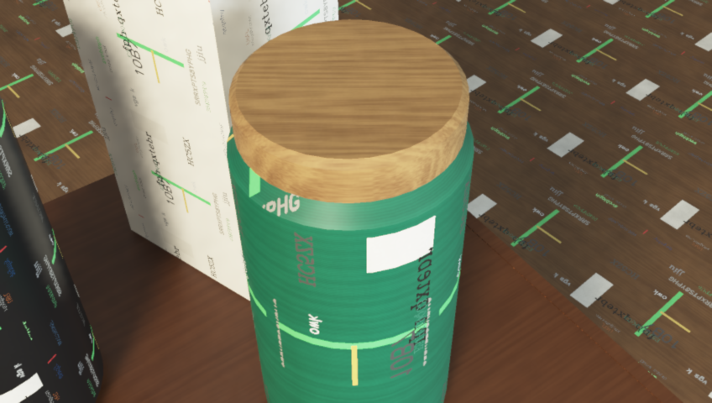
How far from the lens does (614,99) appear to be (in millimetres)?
1206

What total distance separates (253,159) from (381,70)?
4.3cm

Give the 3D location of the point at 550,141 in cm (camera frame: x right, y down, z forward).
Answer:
(26.3, -8.1, 114.4)

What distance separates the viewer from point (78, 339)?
29.6 centimetres

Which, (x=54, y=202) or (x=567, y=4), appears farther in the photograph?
(x=567, y=4)

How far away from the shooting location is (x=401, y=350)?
0.840 ft

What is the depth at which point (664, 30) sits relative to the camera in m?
1.325

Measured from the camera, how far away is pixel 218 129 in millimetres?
289

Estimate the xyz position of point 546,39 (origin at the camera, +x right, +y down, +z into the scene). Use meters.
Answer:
(0.295, -0.252, 1.313)

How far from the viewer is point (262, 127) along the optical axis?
0.691ft

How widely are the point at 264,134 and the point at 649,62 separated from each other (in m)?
1.170

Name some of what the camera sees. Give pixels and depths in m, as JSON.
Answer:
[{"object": "jar", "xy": [351, 209], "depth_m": 0.213}]

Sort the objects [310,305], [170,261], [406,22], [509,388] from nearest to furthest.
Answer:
[310,305] < [509,388] < [170,261] < [406,22]

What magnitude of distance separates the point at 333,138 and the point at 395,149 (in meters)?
0.016

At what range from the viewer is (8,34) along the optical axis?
52.78 inches

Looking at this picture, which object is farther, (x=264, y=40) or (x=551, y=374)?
(x=551, y=374)

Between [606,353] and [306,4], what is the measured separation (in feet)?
0.585

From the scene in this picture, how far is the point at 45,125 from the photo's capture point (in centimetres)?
118.1
